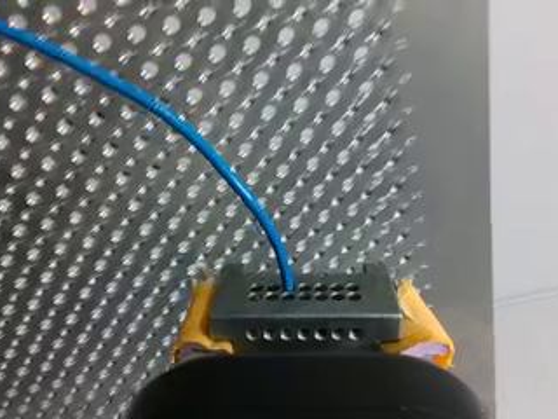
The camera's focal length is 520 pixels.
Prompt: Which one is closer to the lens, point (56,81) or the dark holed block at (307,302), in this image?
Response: The dark holed block at (307,302)

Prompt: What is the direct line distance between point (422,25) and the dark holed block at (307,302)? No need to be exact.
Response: 9 in

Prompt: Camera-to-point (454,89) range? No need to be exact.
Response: 12 in

